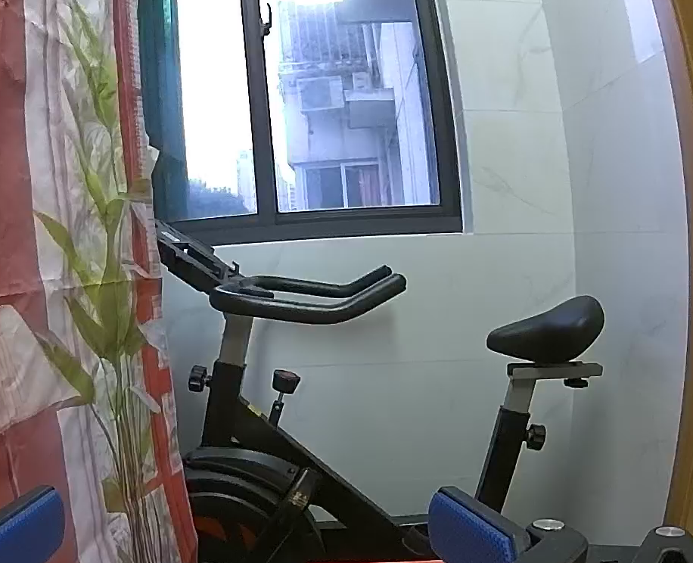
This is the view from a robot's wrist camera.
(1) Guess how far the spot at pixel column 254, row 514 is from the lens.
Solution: about 42.5 inches
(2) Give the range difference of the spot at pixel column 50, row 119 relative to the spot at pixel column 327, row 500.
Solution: about -19.9 inches
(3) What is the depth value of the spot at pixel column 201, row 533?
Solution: about 42.9 inches
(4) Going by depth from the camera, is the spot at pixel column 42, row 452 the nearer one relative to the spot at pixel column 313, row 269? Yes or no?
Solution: yes
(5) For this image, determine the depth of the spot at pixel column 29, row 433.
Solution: about 19.8 inches
